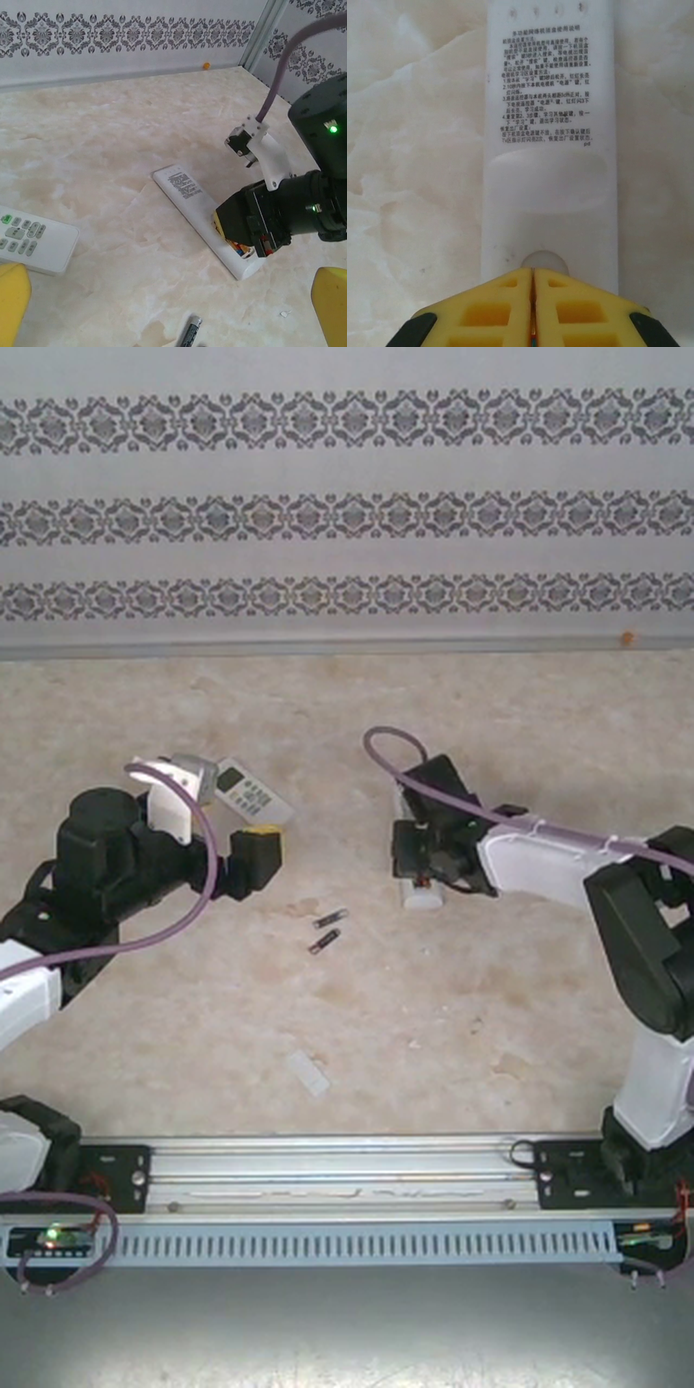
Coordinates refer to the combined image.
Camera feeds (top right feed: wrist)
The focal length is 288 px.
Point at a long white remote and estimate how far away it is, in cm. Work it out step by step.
Location: (551, 142)
Edges: (485, 145), (616, 145)
Size in pixels = 616 - 485 = 131 px
Real size: about 5.1 cm
Depth = focal length * real size / size in pixels = 288 * 5.1 / 131 = 11.2 cm
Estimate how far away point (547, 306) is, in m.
0.07
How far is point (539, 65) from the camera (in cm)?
11.2
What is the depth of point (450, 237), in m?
0.12
